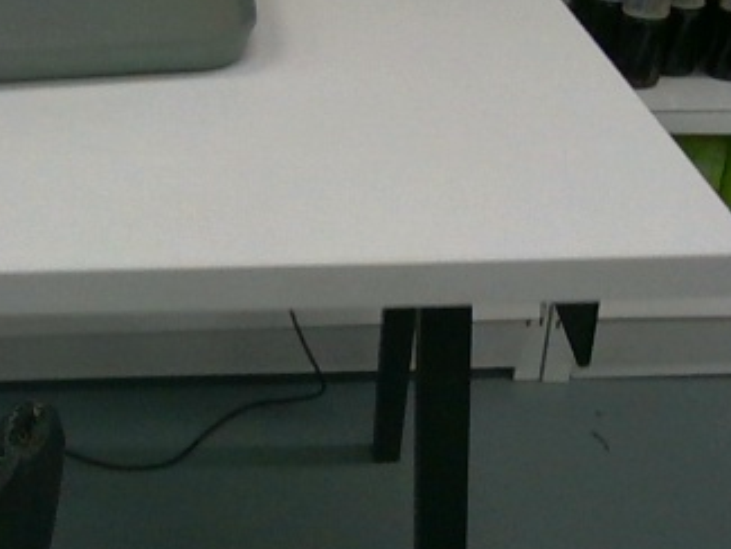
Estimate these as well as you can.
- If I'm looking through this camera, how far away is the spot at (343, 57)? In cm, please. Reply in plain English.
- The depth of the spot at (343, 57) is 50.1cm.
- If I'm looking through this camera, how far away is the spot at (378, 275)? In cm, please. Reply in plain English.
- The depth of the spot at (378, 275) is 33.8cm.
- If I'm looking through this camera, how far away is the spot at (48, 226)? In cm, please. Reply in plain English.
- The depth of the spot at (48, 226) is 35.3cm.
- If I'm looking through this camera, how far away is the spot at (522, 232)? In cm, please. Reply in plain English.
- The depth of the spot at (522, 232) is 35.1cm.
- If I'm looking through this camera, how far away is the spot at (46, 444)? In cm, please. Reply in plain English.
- The depth of the spot at (46, 444) is 9.3cm.
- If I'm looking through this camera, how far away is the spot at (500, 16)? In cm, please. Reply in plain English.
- The depth of the spot at (500, 16) is 56.0cm.
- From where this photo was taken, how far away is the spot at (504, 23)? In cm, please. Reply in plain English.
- From the viewpoint of this photo, the spot at (504, 23) is 55.2cm away.
